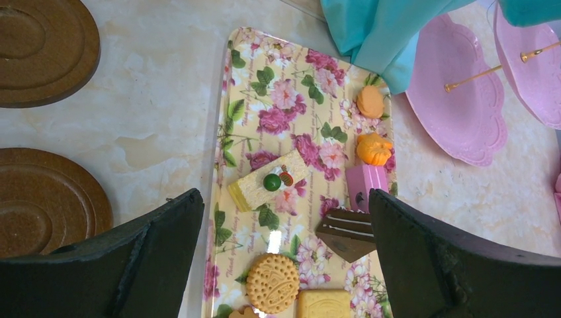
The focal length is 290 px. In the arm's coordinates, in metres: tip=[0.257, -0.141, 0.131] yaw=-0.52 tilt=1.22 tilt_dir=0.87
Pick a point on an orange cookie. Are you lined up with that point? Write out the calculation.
Orange cookie: at (273, 281)
Where the gripper would land if lowered vertically: (224, 217)
Gap right in the picture ≈ 0.043 m
Gap up in the picture ≈ -0.053 m
Picture right, in the arm's axes = (cos(yaw), sin(yaw)) = (cos(-0.52), sin(-0.52)) = (0.868, -0.497)
Picture up, in the arm's axes = (-sin(yaw), cos(yaw)) = (0.497, 0.868)
Move = gap right × picture right + gap up × picture up = 0.043 × (0.868, -0.497) + (-0.053) × (0.497, 0.868) = (0.011, -0.067) m
New position = tip + move = (0.257, -0.141) + (0.011, -0.067) = (0.268, -0.208) m
Distance to move = √(0.011² + (-0.067)²) = 0.068 m
Lined up (within 0.02 m)? 0.068 ≥ 0.02, so no
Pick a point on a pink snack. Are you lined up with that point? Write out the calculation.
Pink snack: at (365, 175)
Where the gripper would land if lowered vertically: (224, 217)
Gap right in the picture ≈ 0.136 m
Gap up in the picture ≈ 0.048 m
Picture right, in the arm's axes = (cos(yaw), sin(yaw)) = (cos(-0.52), sin(-0.52)) = (0.868, -0.497)
Picture up, in the arm's axes = (-sin(yaw), cos(yaw)) = (0.497, 0.868)
Move = gap right × picture right + gap up × picture up = 0.136 × (0.868, -0.497) + 0.048 × (0.497, 0.868) = (0.142, -0.026) m
New position = tip + move = (0.257, -0.141) + (0.142, -0.026) = (0.399, -0.167) m
Distance to move = √(0.142² + (-0.026)²) = 0.144 m
Lined up (within 0.02 m)? 0.144 ≥ 0.02, so no
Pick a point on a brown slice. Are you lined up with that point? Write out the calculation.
Brown slice: at (343, 230)
Where the gripper would land if lowered vertically: (224, 217)
Gap right in the picture ≈ 0.101 m
Gap up in the picture ≈ -0.009 m
Picture right, in the arm's axes = (cos(yaw), sin(yaw)) = (cos(-0.52), sin(-0.52)) = (0.868, -0.497)
Picture up, in the arm's axes = (-sin(yaw), cos(yaw)) = (0.497, 0.868)
Move = gap right × picture right + gap up × picture up = 0.101 × (0.868, -0.497) + (-0.009) × (0.497, 0.868) = (0.083, -0.058) m
New position = tip + move = (0.257, -0.141) + (0.083, -0.058) = (0.340, -0.199) m
Distance to move = √(0.083² + (-0.058)²) = 0.101 m
Lined up (within 0.02 m)? 0.101 ≥ 0.02, so no
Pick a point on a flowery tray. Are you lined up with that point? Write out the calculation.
Flowery tray: at (291, 89)
Where the gripper would land if lowered vertically: (224, 217)
Gap right in the picture ≈ 0.062 m
Gap up in the picture ≈ 0.140 m
Picture right, in the arm's axes = (cos(yaw), sin(yaw)) = (cos(-0.52), sin(-0.52)) = (0.868, -0.497)
Picture up, in the arm's axes = (-sin(yaw), cos(yaw)) = (0.497, 0.868)
Move = gap right × picture right + gap up × picture up = 0.062 × (0.868, -0.497) + 0.140 × (0.497, 0.868) = (0.123, 0.091) m
New position = tip + move = (0.257, -0.141) + (0.123, 0.091) = (0.380, -0.050) m
Distance to move = √(0.123² + 0.091²) = 0.153 m
Lined up (within 0.02 m)? 0.153 ≥ 0.02, so no
